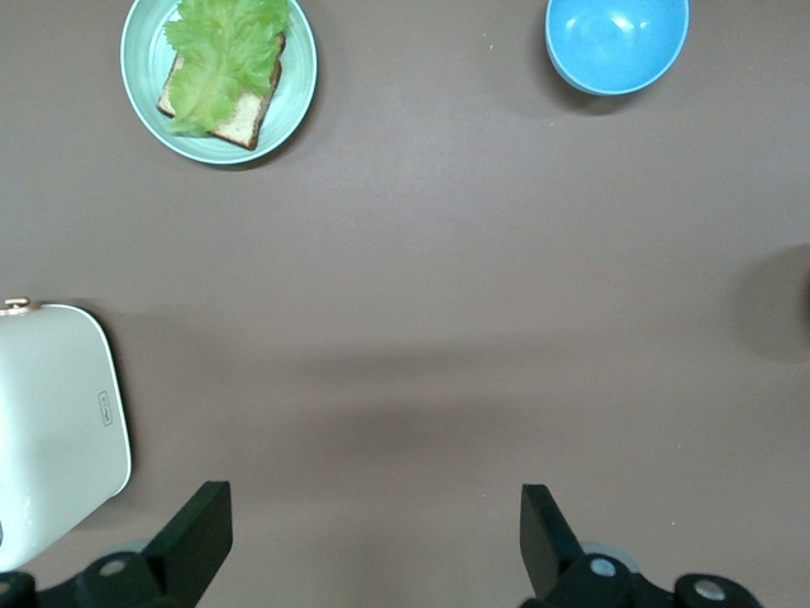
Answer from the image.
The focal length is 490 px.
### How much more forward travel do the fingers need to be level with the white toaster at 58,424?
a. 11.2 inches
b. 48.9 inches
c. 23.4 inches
a

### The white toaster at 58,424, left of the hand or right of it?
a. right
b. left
b

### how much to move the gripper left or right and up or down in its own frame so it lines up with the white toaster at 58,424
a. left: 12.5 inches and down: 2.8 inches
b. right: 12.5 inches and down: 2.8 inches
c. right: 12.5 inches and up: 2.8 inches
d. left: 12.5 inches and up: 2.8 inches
a

